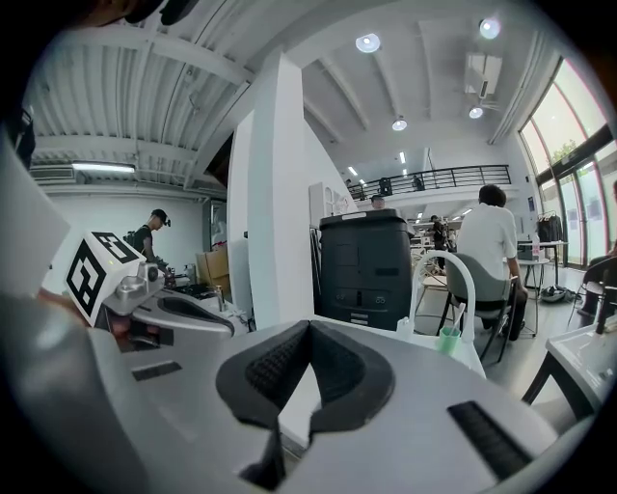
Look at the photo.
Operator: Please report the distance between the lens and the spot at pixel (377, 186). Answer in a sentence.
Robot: It's roughly 5.45 m from the lens.
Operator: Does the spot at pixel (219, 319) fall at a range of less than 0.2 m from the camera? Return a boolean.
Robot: True
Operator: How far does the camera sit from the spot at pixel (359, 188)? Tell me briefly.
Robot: Roughly 5.94 m from the viewpoint.
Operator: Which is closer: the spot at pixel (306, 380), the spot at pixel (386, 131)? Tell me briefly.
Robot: Looks like the spot at pixel (306, 380).
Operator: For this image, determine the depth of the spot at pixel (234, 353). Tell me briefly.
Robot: Roughly 0.05 m from the viewpoint.
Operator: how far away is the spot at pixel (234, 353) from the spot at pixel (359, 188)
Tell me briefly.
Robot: approx 6.79 m
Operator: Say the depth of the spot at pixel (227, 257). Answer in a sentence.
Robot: I'd estimate 1.38 m.
